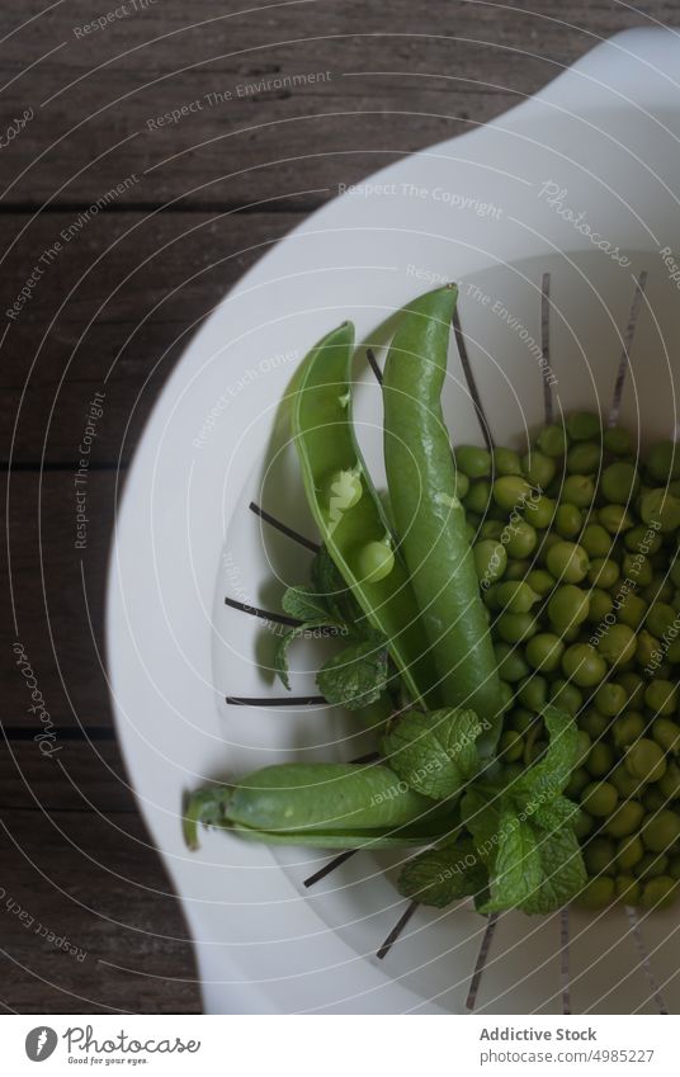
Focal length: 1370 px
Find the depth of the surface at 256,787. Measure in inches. 9.2 in
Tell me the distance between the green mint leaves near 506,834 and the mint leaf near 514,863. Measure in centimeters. 0.5 cm
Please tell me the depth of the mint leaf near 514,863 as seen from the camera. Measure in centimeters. 23.4 cm
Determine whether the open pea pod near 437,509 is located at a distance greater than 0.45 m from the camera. No
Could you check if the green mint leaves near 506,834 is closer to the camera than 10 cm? No
